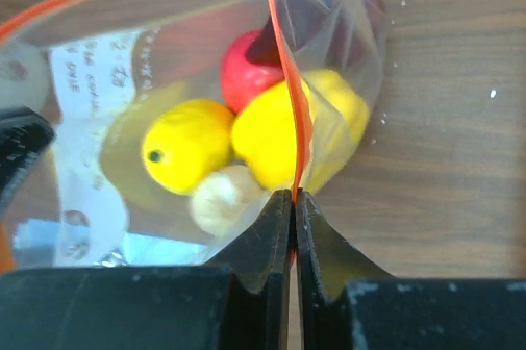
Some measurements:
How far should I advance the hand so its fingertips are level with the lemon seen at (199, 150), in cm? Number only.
10.4
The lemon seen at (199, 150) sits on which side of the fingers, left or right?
left
